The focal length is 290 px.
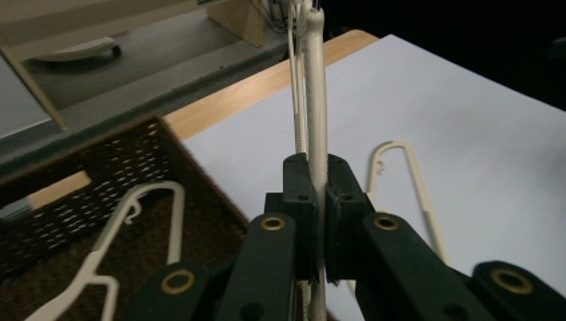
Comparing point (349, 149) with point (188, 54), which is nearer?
point (349, 149)

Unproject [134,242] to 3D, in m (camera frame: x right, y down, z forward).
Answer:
(-0.175, 0.096, 0.338)

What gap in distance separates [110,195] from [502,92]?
712 mm

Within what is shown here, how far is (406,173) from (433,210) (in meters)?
0.067

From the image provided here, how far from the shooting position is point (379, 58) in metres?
0.648

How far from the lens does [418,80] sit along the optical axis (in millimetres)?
594

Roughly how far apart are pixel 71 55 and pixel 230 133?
152.8 cm

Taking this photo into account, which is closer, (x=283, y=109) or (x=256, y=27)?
(x=283, y=109)

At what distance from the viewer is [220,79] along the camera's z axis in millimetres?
1571

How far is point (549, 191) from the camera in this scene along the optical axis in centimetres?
42.3

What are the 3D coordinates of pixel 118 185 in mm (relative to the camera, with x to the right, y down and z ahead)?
(-195, 29, 340)

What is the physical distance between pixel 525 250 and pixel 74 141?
153.6cm

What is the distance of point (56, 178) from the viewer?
0.285 m

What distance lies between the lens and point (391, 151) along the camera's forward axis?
0.464m

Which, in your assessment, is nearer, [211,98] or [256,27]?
[211,98]

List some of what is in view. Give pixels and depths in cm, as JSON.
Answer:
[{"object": "bar", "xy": [315, 100], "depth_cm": 8.5}]

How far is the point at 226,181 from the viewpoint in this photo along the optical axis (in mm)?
412

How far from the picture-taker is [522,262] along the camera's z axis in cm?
35.1
